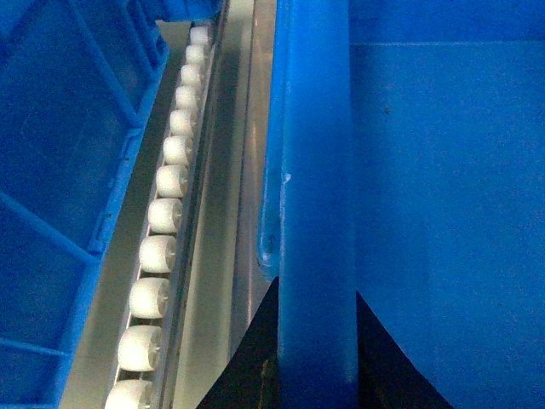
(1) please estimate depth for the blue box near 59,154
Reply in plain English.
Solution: The blue box near 59,154 sits 23.4 centimeters from the camera.
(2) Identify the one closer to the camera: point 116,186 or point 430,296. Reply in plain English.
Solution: Between point 116,186 and point 430,296, the lens is nearest to point 430,296.
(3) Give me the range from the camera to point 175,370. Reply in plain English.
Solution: The scene depth at point 175,370 is 27.1 centimeters.
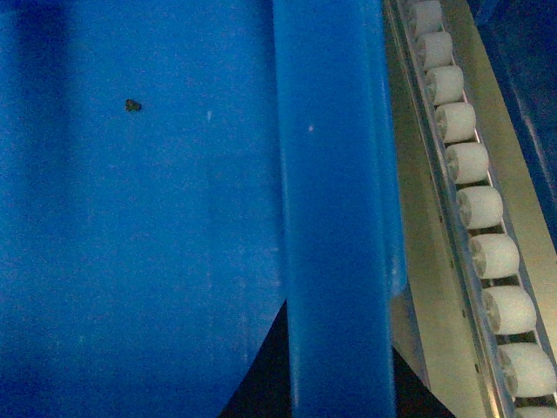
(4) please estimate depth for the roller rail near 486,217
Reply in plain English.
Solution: The roller rail near 486,217 sits 24.3 centimeters from the camera.
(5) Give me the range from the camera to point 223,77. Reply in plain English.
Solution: The scene depth at point 223,77 is 23.6 centimeters.
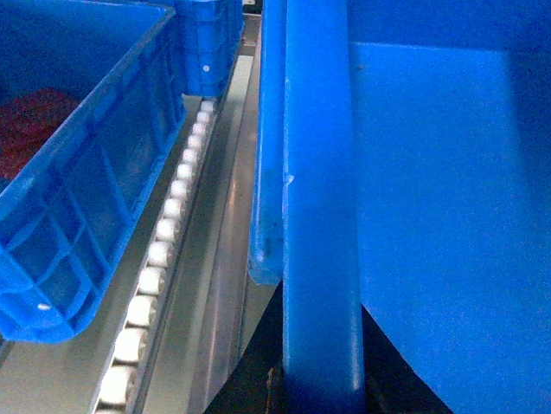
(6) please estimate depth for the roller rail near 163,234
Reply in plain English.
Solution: The roller rail near 163,234 sits 43.4 centimeters from the camera.
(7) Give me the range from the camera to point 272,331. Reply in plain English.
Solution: The scene depth at point 272,331 is 7.5 centimeters.
